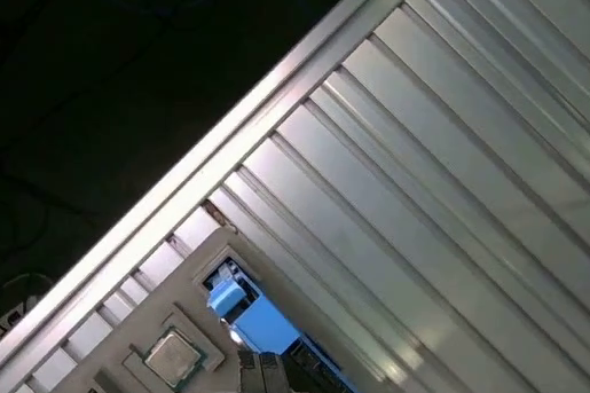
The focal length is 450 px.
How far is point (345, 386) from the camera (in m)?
0.218
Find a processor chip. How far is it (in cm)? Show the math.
Location: (174, 359)
Edge pixels: (156, 343), (190, 374)
Apparent size = sqrt((190 - 156)^2 + (374 - 343)^2) = 46 px
Actual size ≈ 3.5 cm
Distance = focal length * actual size / apparent size = 450 * 3.5 / 46 = 34.2 cm
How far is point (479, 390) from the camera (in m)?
0.371
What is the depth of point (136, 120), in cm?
118.9
